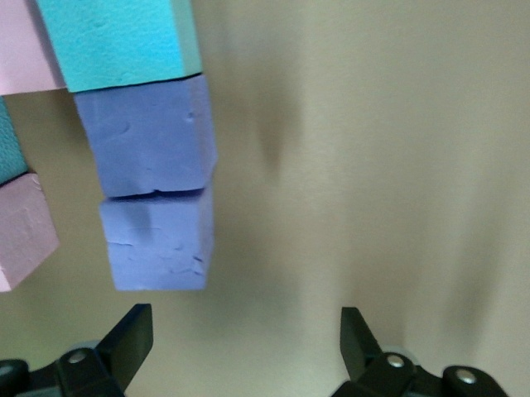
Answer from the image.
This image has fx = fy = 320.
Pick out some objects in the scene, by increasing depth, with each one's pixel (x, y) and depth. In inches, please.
1. turquoise foam block: [97, 44], 5.8 in
2. pink foam block: [28, 63], 6.0 in
3. blue foam block: [146, 138], 6.7 in
4. blue foam block: [156, 241], 7.6 in
5. turquoise foam block: [12, 164], 8.5 in
6. pink foam block: [28, 236], 8.7 in

